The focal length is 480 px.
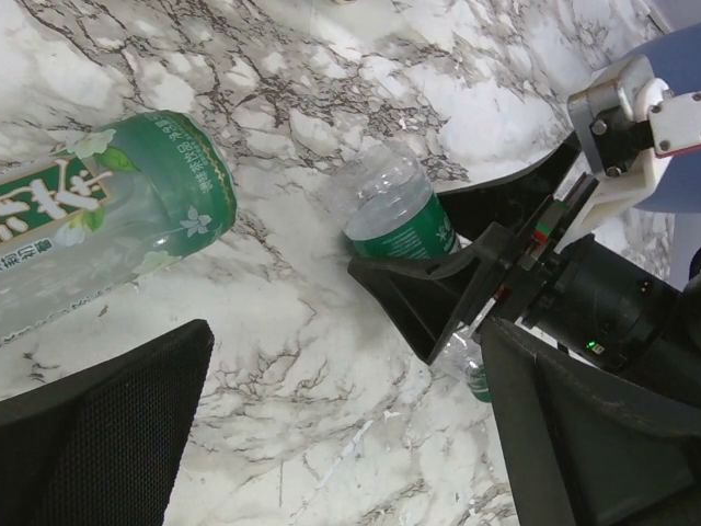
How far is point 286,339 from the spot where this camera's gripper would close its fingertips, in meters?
0.162

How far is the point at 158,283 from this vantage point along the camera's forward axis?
254mm

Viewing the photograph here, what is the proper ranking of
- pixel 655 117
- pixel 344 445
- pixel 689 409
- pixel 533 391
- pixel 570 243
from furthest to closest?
pixel 344 445, pixel 570 243, pixel 655 117, pixel 533 391, pixel 689 409

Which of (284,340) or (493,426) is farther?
(493,426)

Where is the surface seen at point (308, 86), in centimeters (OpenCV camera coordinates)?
(-2.7, -11.4, 30.7)

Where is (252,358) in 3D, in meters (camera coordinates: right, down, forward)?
(-0.059, 0.058, 0.290)

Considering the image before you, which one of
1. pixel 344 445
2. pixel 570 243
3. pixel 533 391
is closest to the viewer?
pixel 533 391

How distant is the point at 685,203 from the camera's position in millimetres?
503

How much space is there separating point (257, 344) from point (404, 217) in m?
0.118

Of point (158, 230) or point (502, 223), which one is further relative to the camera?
point (502, 223)

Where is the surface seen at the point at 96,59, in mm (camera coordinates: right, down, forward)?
(-122, -98, 232)

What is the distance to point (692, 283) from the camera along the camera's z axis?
8.10 inches

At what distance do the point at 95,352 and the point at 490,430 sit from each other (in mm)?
358

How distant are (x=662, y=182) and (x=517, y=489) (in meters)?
0.507

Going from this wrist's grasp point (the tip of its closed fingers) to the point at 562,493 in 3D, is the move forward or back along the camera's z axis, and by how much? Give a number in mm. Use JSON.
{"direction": "back", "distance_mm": 58}

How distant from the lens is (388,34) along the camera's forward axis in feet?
1.147

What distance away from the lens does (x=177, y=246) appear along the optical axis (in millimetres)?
204

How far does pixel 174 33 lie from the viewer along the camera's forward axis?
0.833ft

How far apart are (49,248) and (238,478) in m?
0.183

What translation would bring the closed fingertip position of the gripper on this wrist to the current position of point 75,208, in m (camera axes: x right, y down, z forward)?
(-0.098, -0.040, 0.025)

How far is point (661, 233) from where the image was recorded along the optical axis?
0.728 metres

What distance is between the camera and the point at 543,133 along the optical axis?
1.616ft

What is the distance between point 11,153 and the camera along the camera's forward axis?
0.213 m

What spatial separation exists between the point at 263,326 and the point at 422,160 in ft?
0.600

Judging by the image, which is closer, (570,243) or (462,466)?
(570,243)

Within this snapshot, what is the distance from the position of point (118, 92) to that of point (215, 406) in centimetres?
17.5

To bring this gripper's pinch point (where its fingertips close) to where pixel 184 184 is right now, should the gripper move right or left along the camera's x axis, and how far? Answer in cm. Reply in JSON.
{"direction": "left", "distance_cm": 6.5}
